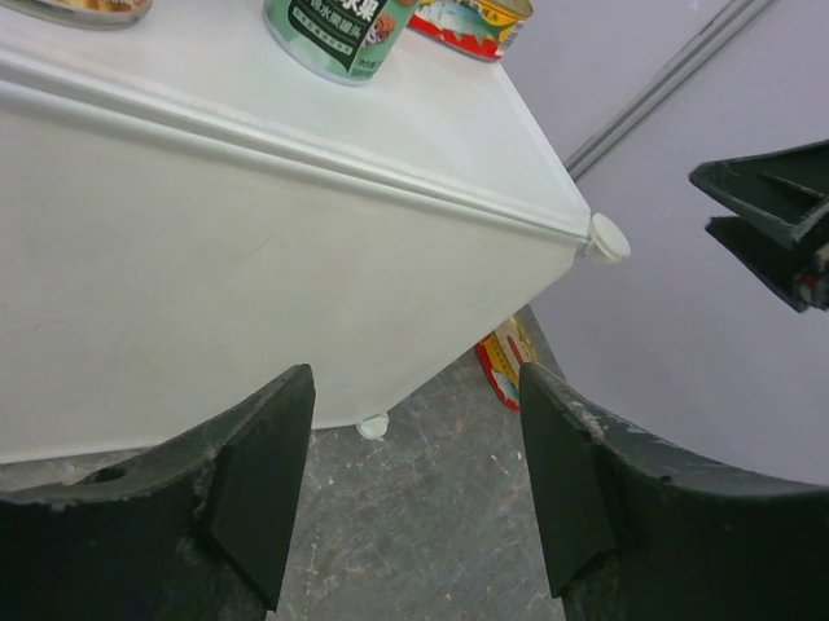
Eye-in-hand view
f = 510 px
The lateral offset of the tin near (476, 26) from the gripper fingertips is 0.045 metres right.
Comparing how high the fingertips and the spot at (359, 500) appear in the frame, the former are higher.
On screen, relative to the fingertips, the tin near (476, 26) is higher.
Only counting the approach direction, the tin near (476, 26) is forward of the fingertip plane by 0.317 metres.
